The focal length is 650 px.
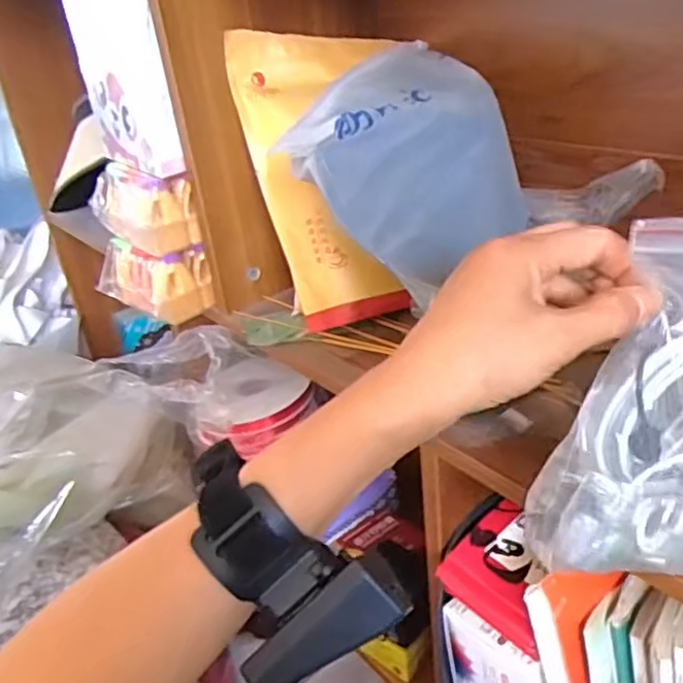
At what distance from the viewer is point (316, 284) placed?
59.3 cm

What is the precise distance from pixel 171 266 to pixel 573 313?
1.529 feet

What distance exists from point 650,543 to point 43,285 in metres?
1.072

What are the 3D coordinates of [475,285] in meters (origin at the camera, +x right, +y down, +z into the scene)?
(0.058, -0.024, 0.284)

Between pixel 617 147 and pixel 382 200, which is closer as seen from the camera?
pixel 382 200

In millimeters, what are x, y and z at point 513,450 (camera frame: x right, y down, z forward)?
(122, 77, 467)

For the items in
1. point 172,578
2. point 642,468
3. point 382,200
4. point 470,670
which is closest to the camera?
point 172,578

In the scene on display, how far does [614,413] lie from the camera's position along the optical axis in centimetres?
31.1

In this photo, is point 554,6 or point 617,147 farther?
point 554,6

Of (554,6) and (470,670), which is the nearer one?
(470,670)

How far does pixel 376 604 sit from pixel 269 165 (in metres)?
0.421

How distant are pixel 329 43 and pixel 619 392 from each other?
17.97 inches

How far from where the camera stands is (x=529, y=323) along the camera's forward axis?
274 mm

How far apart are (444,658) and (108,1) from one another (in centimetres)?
61.7

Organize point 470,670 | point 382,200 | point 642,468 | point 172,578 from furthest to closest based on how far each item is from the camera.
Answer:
point 470,670
point 382,200
point 642,468
point 172,578

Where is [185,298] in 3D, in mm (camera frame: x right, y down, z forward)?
(-161, -44, 673)

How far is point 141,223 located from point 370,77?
0.856ft

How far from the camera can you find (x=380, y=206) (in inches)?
17.77

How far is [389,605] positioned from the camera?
0.267m

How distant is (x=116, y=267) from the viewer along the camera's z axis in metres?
0.714

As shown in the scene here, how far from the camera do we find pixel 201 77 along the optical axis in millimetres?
577

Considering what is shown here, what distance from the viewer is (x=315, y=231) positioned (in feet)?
1.916

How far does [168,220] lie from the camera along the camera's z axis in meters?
0.635
